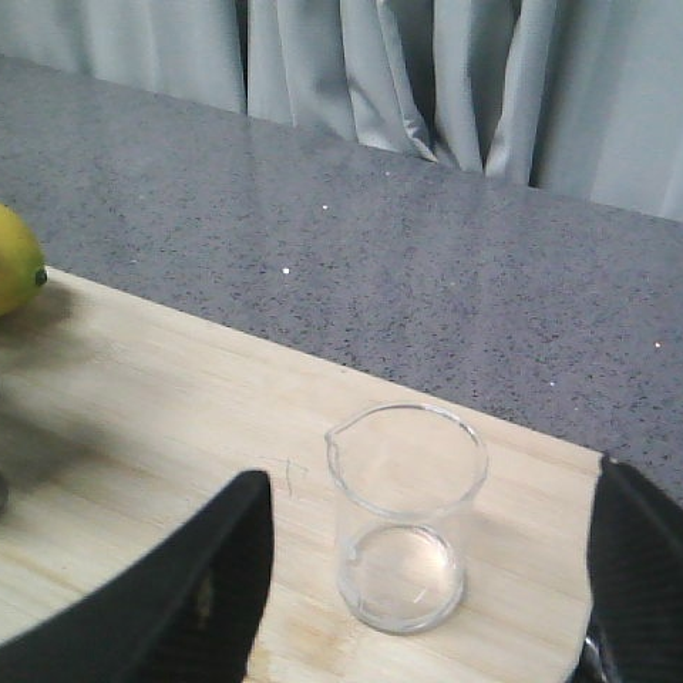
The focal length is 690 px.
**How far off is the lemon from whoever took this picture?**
Approximately 32.7 centimeters

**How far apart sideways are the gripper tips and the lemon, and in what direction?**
Left by 19.6 centimeters

